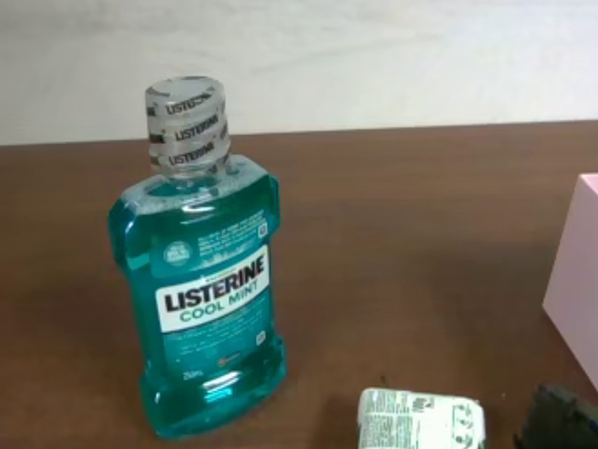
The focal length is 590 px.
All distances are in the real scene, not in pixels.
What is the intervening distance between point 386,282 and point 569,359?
0.116 m

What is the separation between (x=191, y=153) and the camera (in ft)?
0.754

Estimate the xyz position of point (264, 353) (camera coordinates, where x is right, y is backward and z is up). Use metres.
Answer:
(-0.018, -0.295, -0.064)

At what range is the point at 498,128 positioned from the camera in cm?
62.8

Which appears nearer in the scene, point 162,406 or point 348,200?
point 162,406

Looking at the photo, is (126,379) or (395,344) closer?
(126,379)

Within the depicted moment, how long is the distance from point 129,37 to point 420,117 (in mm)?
306

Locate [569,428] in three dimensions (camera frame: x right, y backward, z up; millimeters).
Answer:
(38, -87, -28)

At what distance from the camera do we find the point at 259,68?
585 mm

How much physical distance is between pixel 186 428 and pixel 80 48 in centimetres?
41.5

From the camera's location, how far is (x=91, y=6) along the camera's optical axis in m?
0.538

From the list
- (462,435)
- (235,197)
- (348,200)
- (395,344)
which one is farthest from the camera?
(348,200)

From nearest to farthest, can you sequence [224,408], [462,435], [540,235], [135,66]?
1. [462,435]
2. [224,408]
3. [540,235]
4. [135,66]

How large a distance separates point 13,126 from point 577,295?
538 millimetres

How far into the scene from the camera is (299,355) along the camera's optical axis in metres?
0.346

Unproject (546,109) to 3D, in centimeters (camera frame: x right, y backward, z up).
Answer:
(25.4, -63.4, 11.9)

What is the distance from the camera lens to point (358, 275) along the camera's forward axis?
41.3 centimetres

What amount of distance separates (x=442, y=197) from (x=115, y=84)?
335mm

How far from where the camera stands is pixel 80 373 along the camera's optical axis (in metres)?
0.330

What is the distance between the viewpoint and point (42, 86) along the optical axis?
57.4 centimetres

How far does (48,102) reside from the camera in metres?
0.583

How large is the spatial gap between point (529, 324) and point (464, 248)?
0.085 meters

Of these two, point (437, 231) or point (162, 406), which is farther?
point (437, 231)
